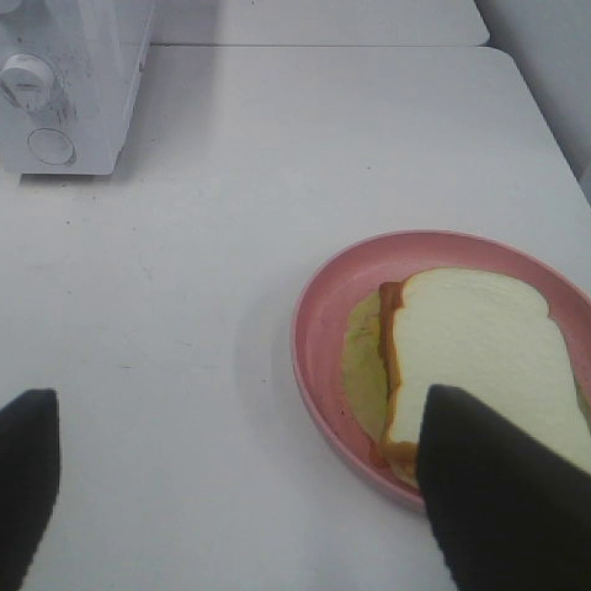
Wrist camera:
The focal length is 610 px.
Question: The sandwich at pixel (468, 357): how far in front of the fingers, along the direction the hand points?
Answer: Around 21.2 centimetres.

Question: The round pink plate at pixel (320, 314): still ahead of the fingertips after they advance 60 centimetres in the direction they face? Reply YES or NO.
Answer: NO.

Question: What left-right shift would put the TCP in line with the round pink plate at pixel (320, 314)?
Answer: Right 6.2 centimetres.

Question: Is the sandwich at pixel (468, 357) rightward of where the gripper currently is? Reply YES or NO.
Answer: YES.

